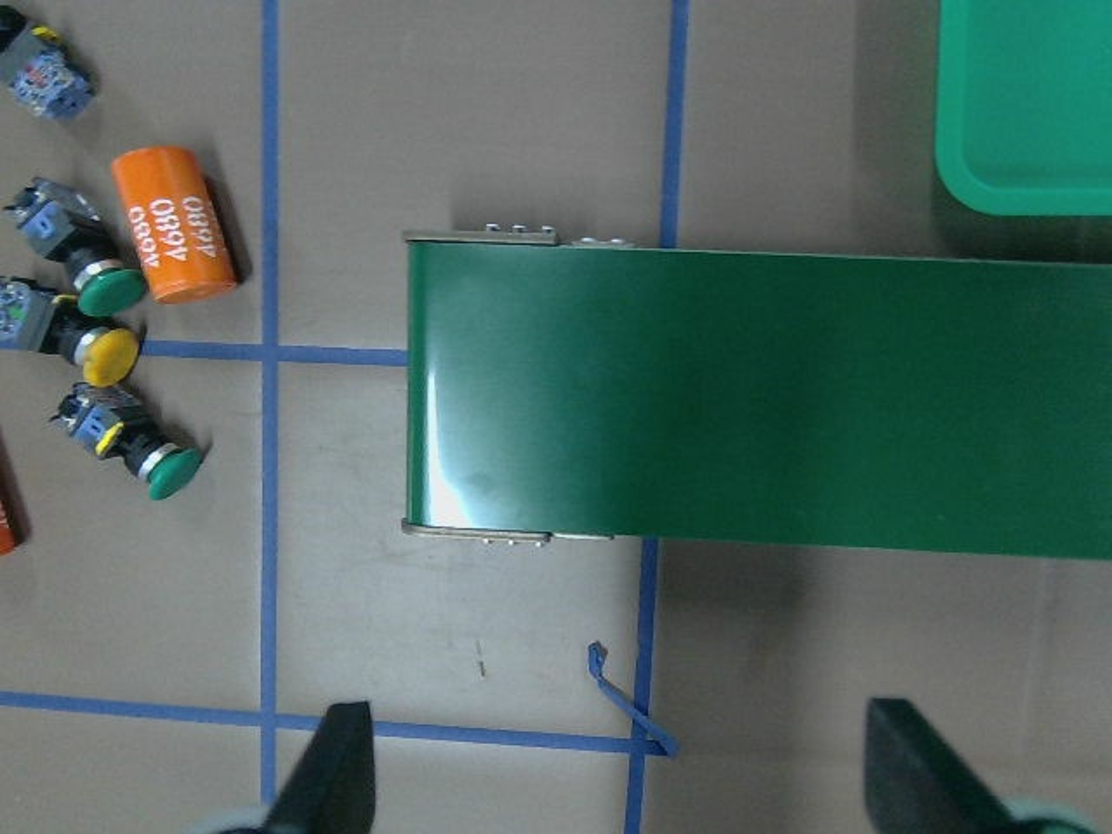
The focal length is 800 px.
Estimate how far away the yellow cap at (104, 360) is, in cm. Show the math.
Actual span ≈ 3.3 cm
Opposite edges: (84, 371), (137, 345)
Span in pixels = √((137 - 84)² + (371 - 345)²) = 59 px
Depth = focal length · actual span / span in pixels = 800 · 3.3 / 59 = 44.7 cm
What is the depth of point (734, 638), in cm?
50.1
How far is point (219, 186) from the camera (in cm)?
48.6
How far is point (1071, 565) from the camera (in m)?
0.49
